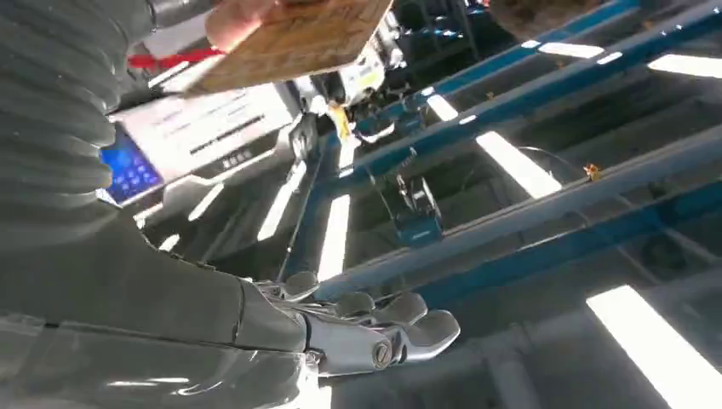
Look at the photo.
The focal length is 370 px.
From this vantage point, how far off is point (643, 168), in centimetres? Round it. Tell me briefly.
The camera is separated from point (643, 168) by 220 centimetres.
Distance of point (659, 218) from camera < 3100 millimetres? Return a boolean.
true
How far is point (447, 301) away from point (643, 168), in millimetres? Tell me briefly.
Going straight from point (447, 301) to point (643, 168) covers 1431 millimetres.
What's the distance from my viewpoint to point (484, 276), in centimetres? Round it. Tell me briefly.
From where the picture was taken, point (484, 276) is about 214 centimetres away.
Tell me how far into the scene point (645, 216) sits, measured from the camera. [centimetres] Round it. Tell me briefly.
In camera coordinates, point (645, 216) has a depth of 201 centimetres.
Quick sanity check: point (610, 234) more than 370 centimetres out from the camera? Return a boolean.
false
